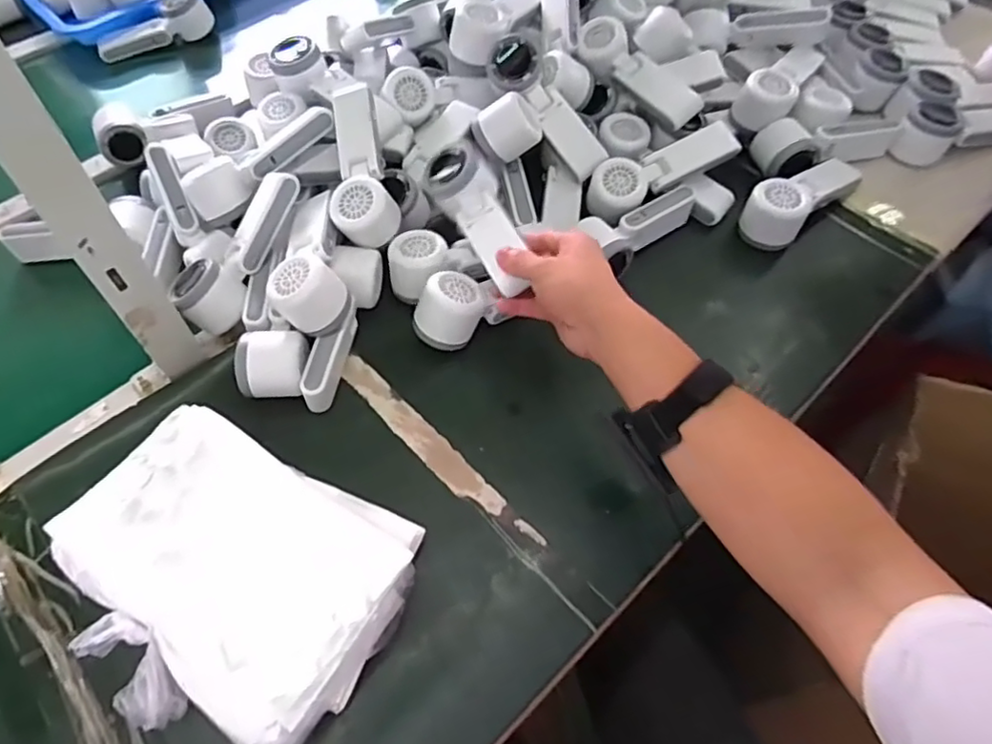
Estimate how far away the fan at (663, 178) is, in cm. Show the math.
Endpoints: (586, 199), (731, 199)
Physical size ≈ 15.7 cm
Size in pixels = 731 - 586 = 145 px
Focal length ≈ 630 px
Distance = focal length · physical size / size in pixels = 630 · 15.7 / 145 = 68.2 cm
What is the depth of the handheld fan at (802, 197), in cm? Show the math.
Endpoints: (743, 241), (837, 159)
Physical size ≈ 13.4 cm
Size in pixels = √((837 - 743)² + (241 - 159)²) = 125 px
Distance = focal length · physical size / size in pixels = 630 · 13.4 / 125 = 67.5 cm
